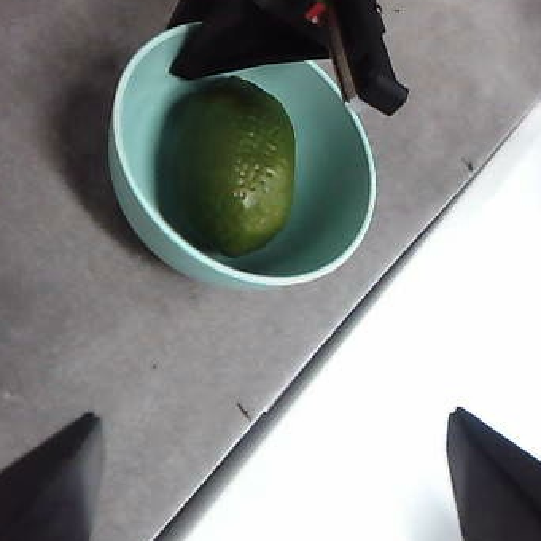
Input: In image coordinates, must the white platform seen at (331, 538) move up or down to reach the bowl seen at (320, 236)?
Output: up
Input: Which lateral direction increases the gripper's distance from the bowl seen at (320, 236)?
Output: left
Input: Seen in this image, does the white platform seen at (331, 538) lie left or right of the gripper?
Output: right
